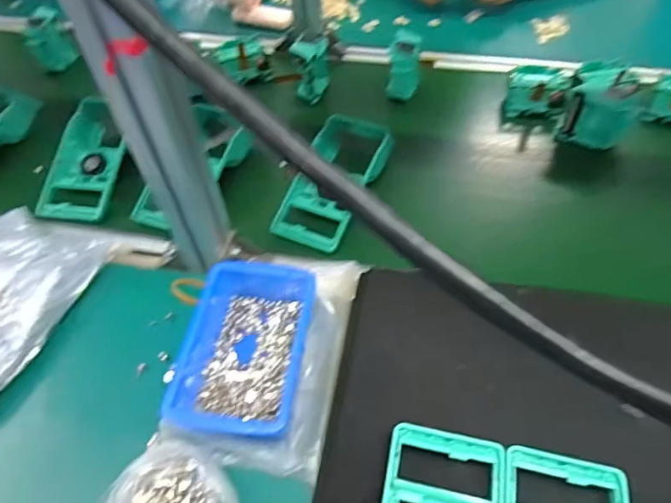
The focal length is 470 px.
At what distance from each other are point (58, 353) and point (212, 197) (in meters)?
0.223

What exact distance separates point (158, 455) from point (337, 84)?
62.0 cm

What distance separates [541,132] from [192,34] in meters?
0.607

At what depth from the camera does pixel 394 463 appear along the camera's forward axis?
0.338 meters

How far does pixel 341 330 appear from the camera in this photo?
0.452 m

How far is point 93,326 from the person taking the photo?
50.4cm

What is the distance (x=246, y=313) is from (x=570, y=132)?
0.482 metres

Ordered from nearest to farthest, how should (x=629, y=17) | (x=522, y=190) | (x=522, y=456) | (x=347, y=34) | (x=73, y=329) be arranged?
(x=522, y=456)
(x=73, y=329)
(x=522, y=190)
(x=347, y=34)
(x=629, y=17)

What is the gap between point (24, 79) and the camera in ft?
3.320

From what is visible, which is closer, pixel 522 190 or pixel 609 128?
pixel 609 128

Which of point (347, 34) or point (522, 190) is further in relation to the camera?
point (347, 34)

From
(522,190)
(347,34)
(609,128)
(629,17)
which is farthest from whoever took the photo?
(629,17)

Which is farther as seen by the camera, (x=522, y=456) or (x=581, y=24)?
(x=581, y=24)

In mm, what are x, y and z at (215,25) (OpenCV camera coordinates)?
(-216, -406, 847)

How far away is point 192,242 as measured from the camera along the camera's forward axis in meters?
0.462

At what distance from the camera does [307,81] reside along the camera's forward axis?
67.0 centimetres

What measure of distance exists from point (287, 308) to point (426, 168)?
1.322ft

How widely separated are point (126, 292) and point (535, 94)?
1.883 ft

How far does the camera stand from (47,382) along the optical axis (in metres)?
0.469

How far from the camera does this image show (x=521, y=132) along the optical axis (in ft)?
2.180

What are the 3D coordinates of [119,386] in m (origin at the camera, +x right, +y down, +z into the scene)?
(-0.240, 0.149, 0.533)

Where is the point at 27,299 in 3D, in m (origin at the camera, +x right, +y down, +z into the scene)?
(-0.290, 0.045, 0.455)

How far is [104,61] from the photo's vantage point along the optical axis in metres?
0.310
